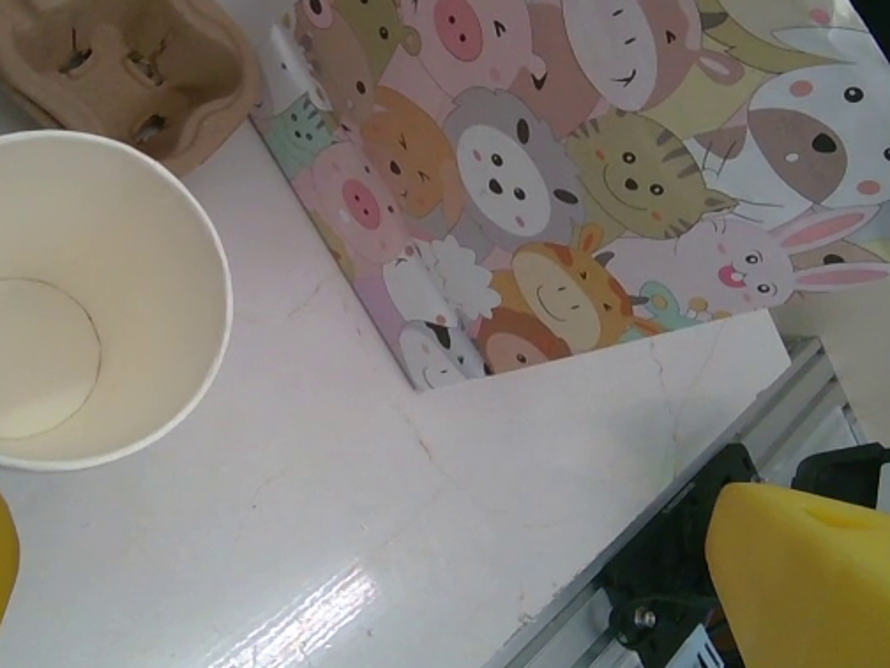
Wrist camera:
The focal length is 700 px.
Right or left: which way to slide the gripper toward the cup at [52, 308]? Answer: Confirmed: left.
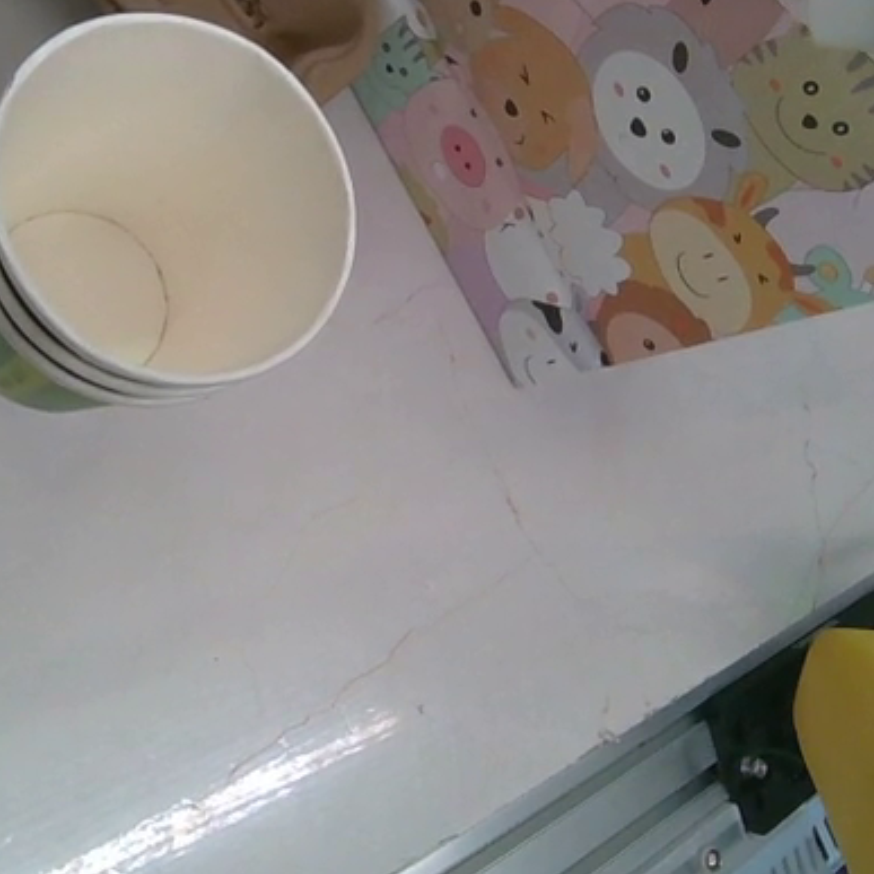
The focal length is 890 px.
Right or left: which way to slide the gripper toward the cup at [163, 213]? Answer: Confirmed: left.
